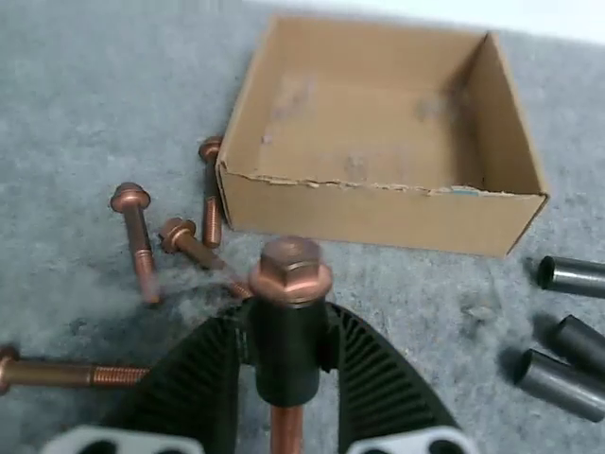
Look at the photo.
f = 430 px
Could you tell me how far apart pixel column 173, row 288 and pixel column 497, row 45 really are?
260mm

Pixel column 109, row 75 vs pixel column 452, row 207: is the first one nearer the camera?
No

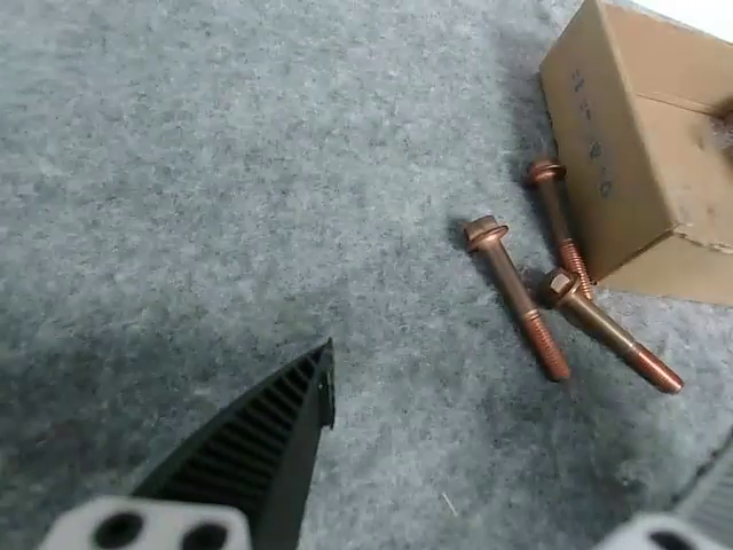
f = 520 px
Could you tell me how far apart pixel column 674, row 73 and pixel column 430, row 513 really are?
294mm

Pixel column 282, row 376 vs pixel column 430, row 513: is the first one nearer the camera?
Yes

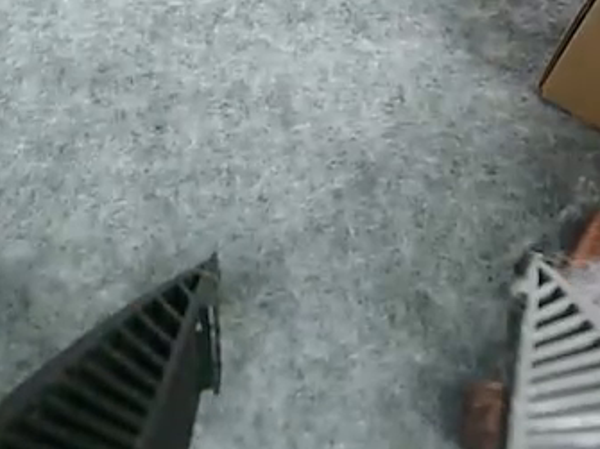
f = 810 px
Could you tell me how far apart pixel column 199, row 228 and pixel column 106, row 258 really are?
22mm

Pixel column 577, row 115 vs pixel column 56, row 310: is the first one nearer the camera?
No

